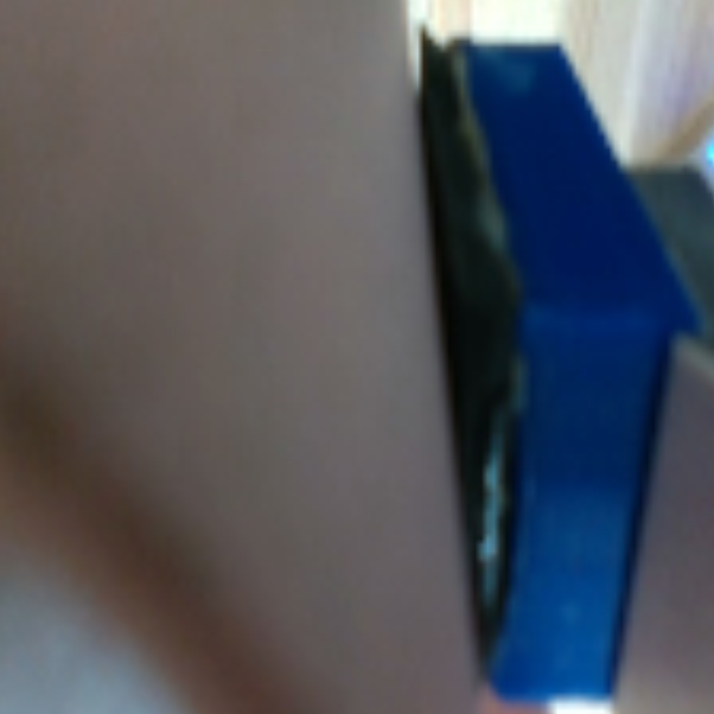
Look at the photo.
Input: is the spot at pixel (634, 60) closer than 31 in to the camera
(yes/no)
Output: Yes
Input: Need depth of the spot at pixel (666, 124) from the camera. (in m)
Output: 0.64 m
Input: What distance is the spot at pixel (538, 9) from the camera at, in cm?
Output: 60 cm
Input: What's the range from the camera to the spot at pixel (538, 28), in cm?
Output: 60 cm
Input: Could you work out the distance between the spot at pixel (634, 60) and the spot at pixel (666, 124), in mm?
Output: 51 mm
